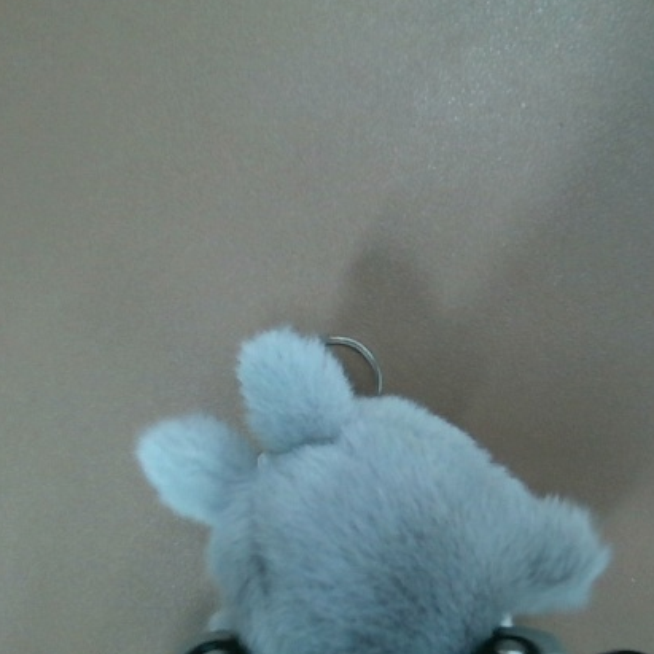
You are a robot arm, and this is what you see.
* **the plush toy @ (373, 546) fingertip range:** 0.054 m
